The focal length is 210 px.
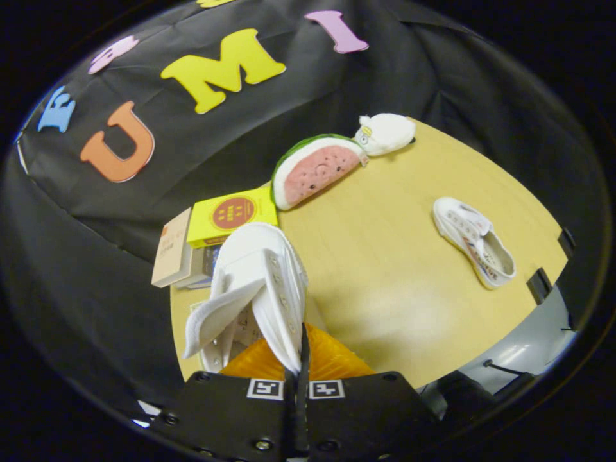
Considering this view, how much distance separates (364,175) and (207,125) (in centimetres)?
56.1

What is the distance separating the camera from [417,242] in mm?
390

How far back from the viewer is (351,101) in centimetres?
65.0

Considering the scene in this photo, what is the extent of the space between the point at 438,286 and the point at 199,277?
0.576 m

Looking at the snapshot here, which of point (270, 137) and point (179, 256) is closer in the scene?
point (179, 256)

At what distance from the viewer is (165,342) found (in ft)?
2.157

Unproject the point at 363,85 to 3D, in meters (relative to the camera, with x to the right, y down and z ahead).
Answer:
(0.228, -0.677, 0.600)

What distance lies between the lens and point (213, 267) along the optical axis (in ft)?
1.729

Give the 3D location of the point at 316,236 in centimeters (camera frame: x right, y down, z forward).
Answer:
(2.0, 1.5, 50.9)

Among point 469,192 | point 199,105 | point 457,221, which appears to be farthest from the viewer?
point 199,105

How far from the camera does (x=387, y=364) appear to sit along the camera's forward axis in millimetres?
266

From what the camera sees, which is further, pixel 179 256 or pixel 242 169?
pixel 242 169

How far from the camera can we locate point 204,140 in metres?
0.595

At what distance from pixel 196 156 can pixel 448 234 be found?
0.809 m

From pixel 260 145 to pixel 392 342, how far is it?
2.559 ft

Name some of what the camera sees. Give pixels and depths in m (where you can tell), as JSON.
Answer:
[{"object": "white shoe", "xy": [256, 289]}, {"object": "smooth wooden desk", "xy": [387, 276], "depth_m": 0.375}]

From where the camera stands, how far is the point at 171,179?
0.644 meters

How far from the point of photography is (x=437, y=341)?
0.833 feet
